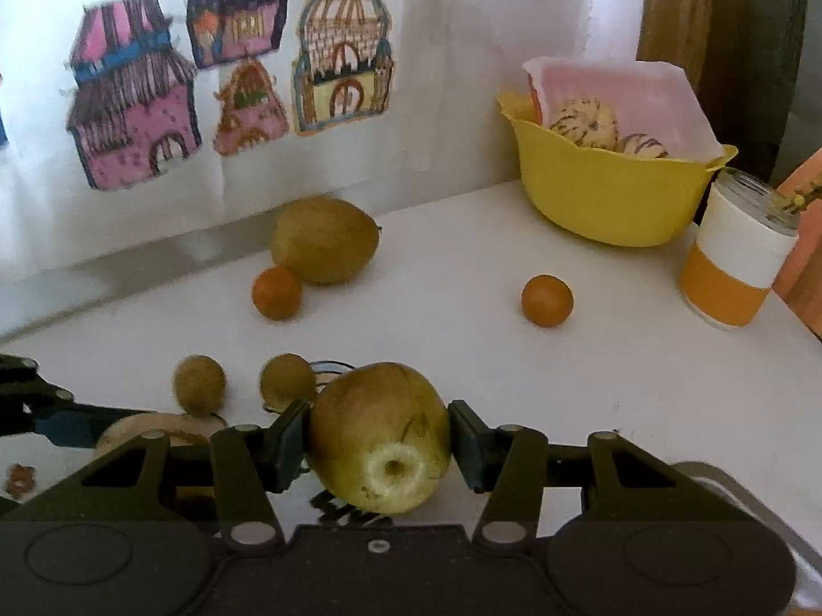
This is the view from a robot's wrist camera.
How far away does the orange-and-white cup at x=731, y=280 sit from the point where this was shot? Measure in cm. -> Maybe 22.9 cm.
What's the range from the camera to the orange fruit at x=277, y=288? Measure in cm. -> Estimated at 23.4 cm.
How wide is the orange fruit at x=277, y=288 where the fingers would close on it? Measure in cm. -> Looks like 3.0 cm.
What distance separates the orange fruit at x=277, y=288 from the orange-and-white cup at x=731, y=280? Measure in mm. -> About 311 mm.
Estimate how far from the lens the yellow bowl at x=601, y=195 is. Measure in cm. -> Estimated at 27.3 cm.
